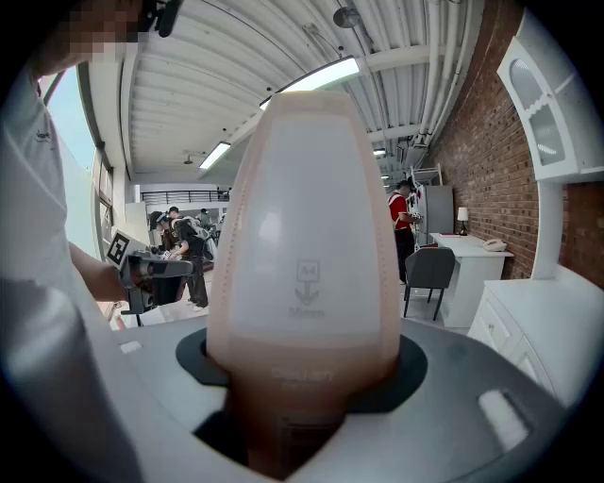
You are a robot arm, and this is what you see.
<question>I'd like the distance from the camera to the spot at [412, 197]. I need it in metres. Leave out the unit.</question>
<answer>2.66</answer>
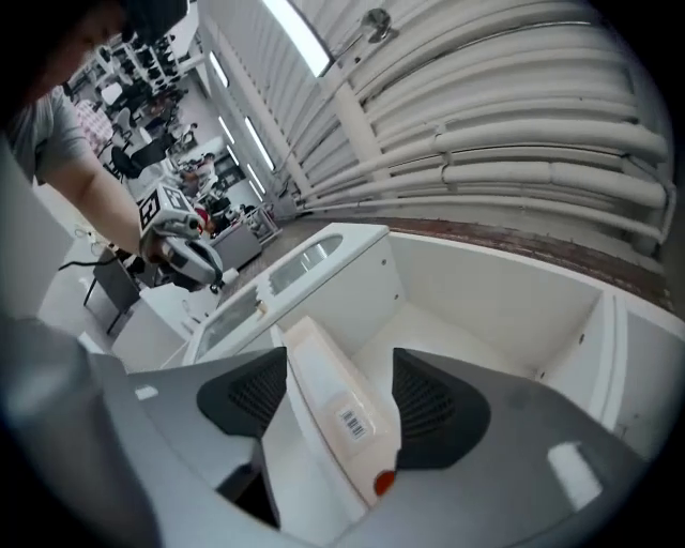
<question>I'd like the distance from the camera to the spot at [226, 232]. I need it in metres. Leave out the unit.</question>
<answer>2.03</answer>
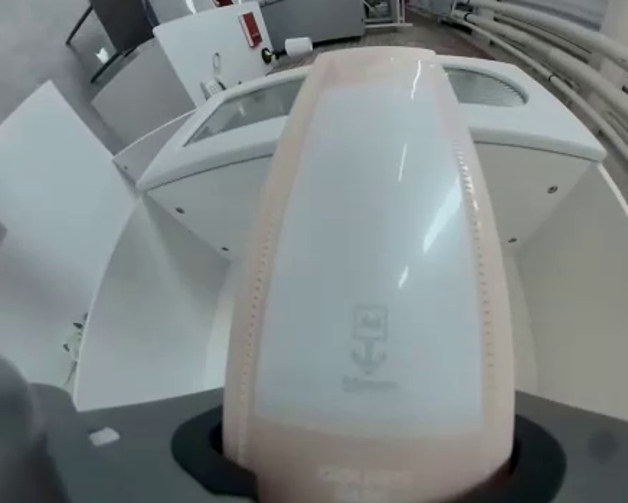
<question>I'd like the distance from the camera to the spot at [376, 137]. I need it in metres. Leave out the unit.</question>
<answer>0.09</answer>
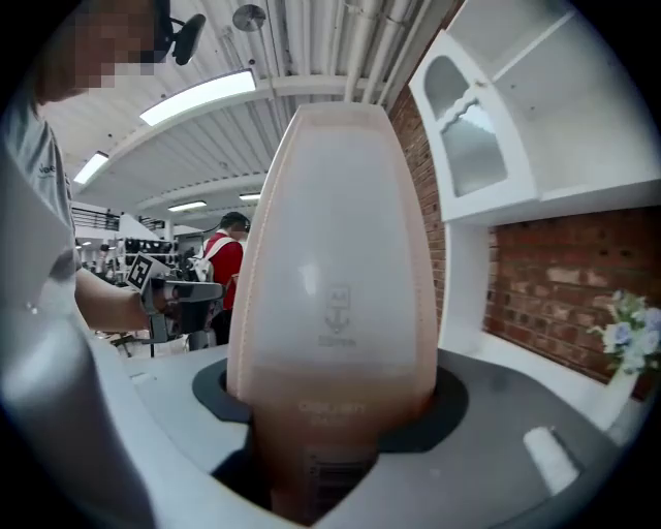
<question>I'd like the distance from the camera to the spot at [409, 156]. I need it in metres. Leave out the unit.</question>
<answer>1.00</answer>
